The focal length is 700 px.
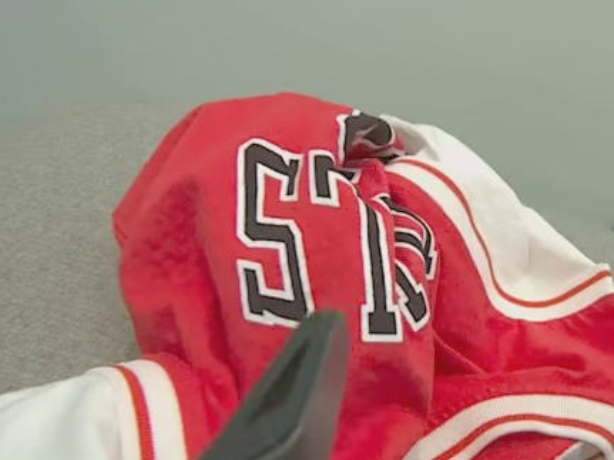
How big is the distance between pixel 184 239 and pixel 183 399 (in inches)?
2.35

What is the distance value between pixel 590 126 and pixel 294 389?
69.9 cm

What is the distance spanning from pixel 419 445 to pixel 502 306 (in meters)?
0.082

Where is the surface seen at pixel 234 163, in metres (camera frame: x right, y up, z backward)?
(-0.023, 0.022, -0.247)

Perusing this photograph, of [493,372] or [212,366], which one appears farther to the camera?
[493,372]

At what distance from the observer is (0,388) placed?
0.269 m

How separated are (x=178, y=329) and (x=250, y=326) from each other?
30 mm

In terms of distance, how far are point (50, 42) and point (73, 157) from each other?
507mm

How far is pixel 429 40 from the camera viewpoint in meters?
0.724

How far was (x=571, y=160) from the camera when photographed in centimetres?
73.1

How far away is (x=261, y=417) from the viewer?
8.6 centimetres

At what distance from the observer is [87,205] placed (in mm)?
373

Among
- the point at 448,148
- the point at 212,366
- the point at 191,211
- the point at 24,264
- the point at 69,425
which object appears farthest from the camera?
the point at 24,264

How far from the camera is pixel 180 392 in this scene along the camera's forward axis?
21.6cm

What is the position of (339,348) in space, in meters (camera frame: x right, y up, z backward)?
(0.005, -0.017, -0.101)

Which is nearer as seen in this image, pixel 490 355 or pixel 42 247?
pixel 490 355

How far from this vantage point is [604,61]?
2.204ft

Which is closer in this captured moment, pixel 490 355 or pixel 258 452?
pixel 258 452

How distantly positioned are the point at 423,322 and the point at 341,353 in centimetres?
13.2

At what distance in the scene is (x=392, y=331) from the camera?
0.688ft

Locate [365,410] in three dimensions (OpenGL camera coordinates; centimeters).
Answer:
(1.8, -5.6, -21.3)

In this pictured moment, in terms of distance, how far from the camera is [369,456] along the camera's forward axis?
20.5cm

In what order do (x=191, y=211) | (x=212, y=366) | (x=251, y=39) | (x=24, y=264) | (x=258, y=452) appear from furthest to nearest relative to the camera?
(x=251, y=39), (x=24, y=264), (x=191, y=211), (x=212, y=366), (x=258, y=452)
